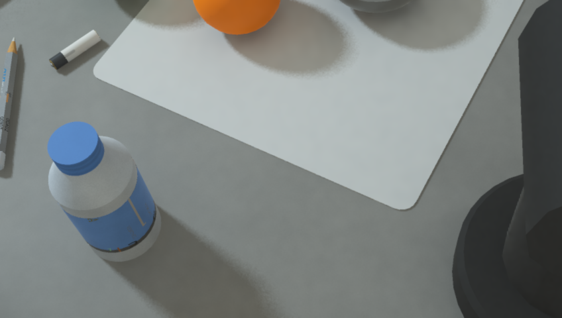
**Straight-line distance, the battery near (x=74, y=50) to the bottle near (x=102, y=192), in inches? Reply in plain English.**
My estimate is 8.0 inches.

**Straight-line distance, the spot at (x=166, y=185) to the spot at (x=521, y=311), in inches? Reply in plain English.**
My estimate is 10.2 inches.

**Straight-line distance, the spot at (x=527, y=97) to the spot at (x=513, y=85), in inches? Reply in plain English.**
My estimate is 9.1 inches.

